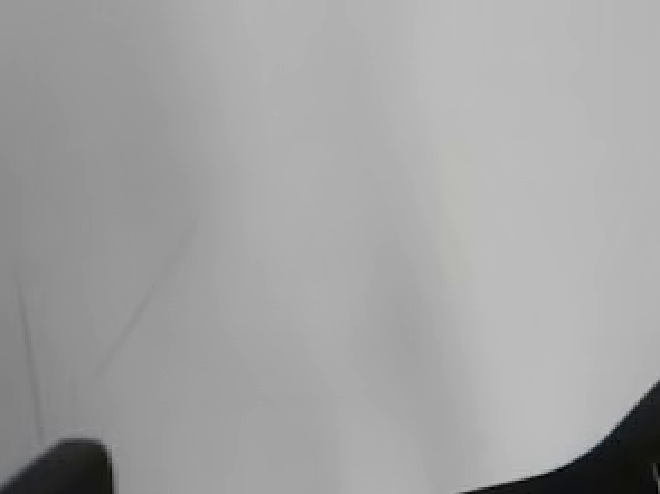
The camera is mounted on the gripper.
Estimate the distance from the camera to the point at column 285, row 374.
11.8 inches
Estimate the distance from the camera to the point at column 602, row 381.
11.8 inches
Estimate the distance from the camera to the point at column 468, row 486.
11.7 inches
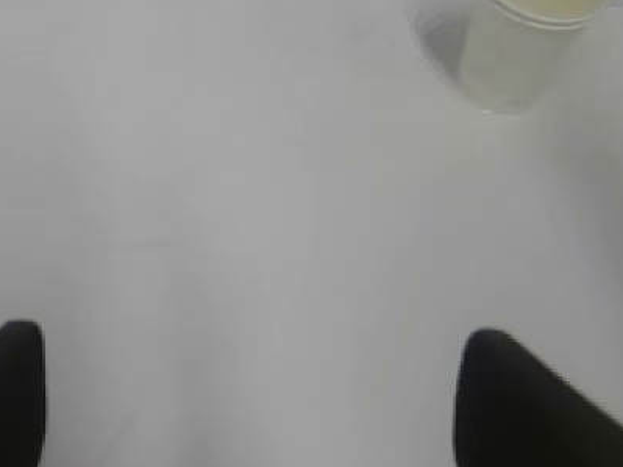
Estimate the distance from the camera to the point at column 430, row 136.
18.1 inches
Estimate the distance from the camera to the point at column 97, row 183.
16.1 inches
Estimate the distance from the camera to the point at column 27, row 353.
4.2 inches
